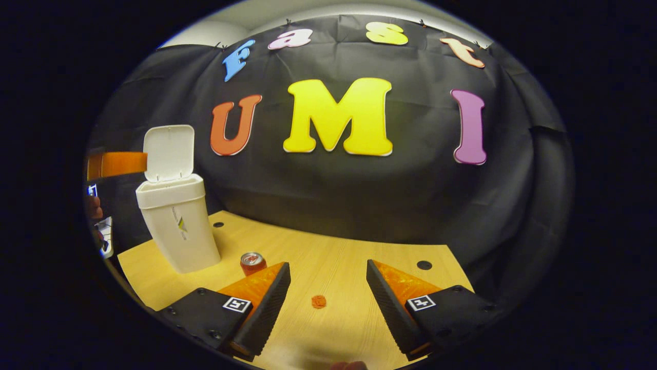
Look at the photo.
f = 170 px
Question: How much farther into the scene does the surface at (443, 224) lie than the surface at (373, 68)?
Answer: 8 cm

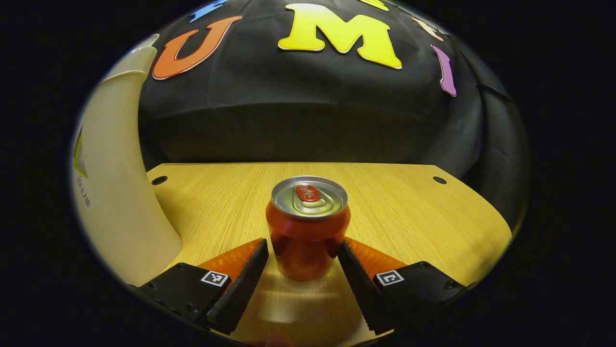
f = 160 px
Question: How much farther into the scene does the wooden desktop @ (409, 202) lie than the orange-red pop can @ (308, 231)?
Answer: 16 cm

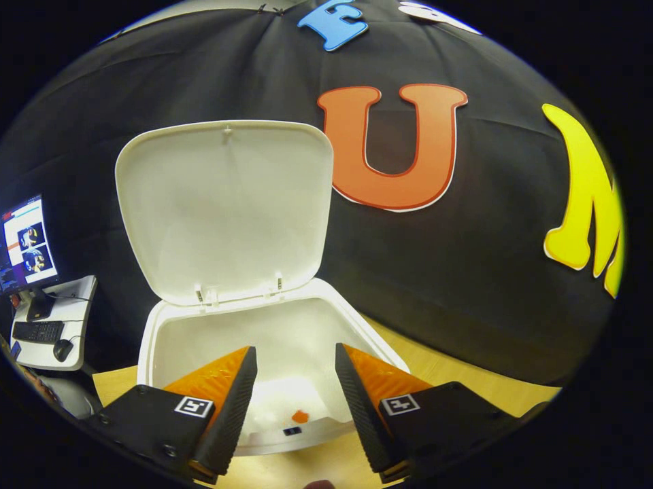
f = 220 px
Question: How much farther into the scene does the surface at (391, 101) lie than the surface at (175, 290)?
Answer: 15 cm

